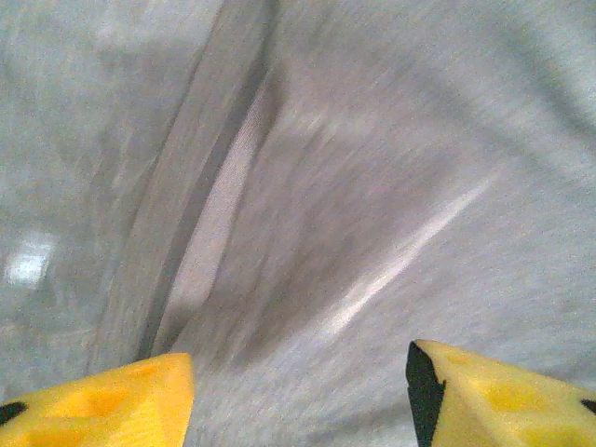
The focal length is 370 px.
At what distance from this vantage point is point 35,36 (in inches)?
4.06

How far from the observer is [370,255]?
167 millimetres

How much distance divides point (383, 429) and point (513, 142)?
0.175 metres

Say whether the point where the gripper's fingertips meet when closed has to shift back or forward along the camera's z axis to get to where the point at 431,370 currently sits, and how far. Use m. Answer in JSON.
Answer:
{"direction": "back", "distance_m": 0.017}

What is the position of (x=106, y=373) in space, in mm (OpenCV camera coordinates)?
(-39, 32, 77)

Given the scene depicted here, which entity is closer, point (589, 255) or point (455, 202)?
point (455, 202)

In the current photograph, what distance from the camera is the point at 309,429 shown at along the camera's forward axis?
0.196 m

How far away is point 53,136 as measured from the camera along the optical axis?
0.113 metres

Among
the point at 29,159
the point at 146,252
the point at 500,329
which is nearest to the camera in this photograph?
the point at 29,159

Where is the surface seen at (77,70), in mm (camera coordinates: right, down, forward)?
(-65, -46, 109)

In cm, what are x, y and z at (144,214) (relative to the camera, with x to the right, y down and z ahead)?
(-5.3, -0.3, 13.0)

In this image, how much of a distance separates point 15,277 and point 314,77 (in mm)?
125

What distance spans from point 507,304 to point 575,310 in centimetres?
6.4

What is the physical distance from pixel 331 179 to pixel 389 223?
37mm

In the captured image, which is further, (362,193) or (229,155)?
(362,193)

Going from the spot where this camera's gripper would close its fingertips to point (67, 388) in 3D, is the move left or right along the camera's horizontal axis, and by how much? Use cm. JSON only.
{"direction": "left", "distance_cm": 4.5}

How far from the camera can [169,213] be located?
132 millimetres

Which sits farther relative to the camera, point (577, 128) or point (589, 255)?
point (589, 255)

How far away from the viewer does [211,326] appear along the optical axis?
0.155 metres

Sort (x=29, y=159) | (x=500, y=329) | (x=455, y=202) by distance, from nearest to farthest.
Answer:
(x=29, y=159) < (x=455, y=202) < (x=500, y=329)

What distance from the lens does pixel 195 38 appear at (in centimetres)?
11.6

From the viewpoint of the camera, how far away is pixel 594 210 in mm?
207

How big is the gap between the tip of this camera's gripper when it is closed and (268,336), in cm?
7.5

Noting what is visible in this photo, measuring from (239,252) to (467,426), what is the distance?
10.1 cm

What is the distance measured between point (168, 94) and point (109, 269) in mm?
66

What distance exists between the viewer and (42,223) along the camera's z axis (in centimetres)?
12.0

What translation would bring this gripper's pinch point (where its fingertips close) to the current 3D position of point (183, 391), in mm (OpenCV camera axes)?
(-27, 5, -7)
